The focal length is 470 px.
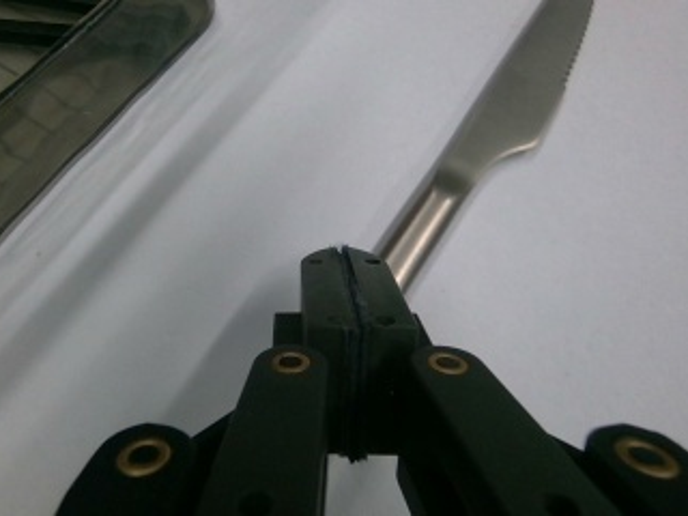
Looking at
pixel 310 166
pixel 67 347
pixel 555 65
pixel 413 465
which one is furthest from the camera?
pixel 555 65

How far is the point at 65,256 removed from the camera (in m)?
0.119

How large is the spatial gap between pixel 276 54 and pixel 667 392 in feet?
0.476

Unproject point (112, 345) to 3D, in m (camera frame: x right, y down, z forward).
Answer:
(-0.058, 0.022, 0.112)

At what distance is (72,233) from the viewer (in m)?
0.121

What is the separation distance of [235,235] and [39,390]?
2.43 inches

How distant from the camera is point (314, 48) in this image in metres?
0.153

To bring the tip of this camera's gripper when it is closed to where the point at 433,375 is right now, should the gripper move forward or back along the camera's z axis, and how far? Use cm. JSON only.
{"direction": "back", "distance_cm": 4.5}

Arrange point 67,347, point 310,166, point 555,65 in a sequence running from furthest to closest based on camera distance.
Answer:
point 555,65
point 310,166
point 67,347

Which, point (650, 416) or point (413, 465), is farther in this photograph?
point (650, 416)

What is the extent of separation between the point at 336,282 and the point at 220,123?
0.249ft

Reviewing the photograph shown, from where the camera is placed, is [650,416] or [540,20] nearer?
[650,416]

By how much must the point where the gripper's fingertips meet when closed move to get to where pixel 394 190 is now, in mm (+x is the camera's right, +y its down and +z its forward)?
(16, -27, 22)

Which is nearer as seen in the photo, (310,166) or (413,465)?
(413,465)

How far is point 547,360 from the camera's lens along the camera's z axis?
0.123 metres

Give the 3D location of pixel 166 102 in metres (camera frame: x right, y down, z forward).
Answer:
(-0.055, -0.049, 0.140)

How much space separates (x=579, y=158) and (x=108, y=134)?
0.141 metres

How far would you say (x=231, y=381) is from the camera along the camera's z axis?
112 mm

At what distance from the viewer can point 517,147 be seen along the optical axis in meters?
0.144

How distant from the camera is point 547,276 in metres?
0.131

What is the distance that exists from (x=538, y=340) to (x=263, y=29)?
5.03 inches

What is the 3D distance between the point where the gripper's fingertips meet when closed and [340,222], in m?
0.024

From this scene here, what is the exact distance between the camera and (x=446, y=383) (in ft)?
0.222

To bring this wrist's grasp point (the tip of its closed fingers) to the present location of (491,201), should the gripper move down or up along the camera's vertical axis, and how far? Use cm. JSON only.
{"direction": "up", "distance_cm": 2.4}

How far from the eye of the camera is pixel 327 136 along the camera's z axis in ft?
0.462

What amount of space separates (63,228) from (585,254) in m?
0.144

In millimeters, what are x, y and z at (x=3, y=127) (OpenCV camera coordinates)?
(-79, -30, 101)
